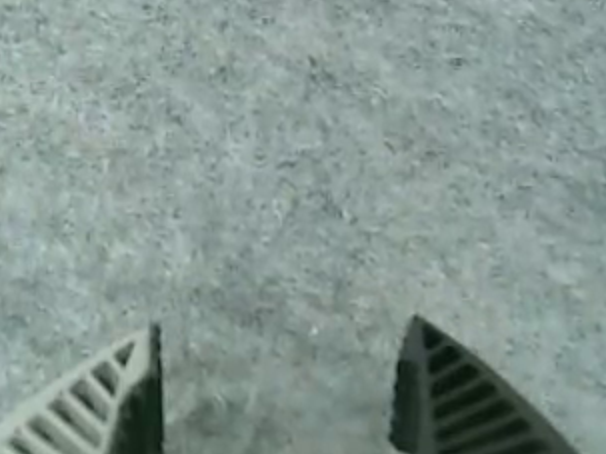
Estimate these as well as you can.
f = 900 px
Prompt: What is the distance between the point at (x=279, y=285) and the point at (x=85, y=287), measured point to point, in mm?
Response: 48 millimeters

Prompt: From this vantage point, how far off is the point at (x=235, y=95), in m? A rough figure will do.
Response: 0.26 meters

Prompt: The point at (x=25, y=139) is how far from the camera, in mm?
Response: 227 millimeters

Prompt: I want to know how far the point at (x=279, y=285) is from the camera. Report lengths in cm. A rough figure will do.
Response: 23 centimeters

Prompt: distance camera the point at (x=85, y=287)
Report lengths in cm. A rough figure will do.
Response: 21 centimeters

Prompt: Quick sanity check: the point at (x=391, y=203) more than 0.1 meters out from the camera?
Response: yes

